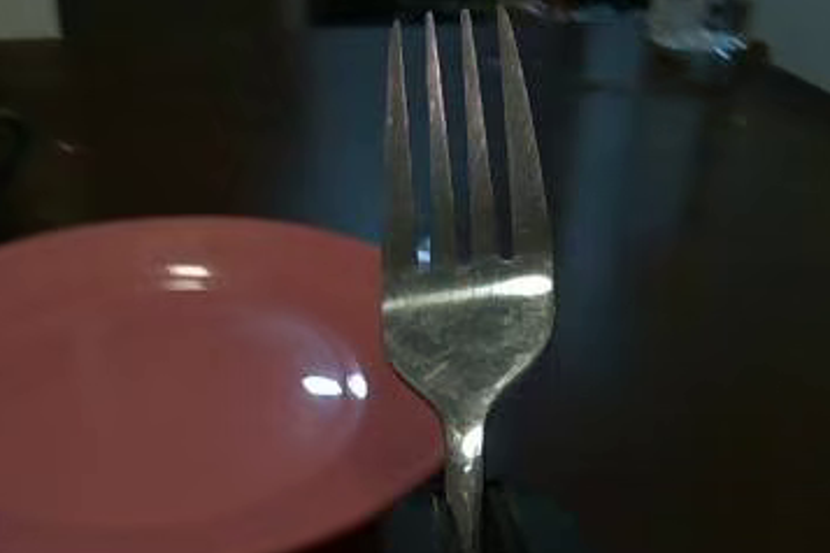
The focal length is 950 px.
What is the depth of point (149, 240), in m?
0.38
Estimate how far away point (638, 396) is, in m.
0.32
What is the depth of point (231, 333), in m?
0.34
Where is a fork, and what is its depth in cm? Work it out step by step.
Location: (466, 317)
Opposite edges: (389, 358), (535, 358)
Size in the image = 535 − 389 = 146 px
Real size ≈ 1.9 cm
Distance from the camera = focal length × real size ÷ size in the image = 950 × 1.9 ÷ 146 = 12.4 cm
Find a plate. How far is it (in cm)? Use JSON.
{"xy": [156, 400], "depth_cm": 30.1}
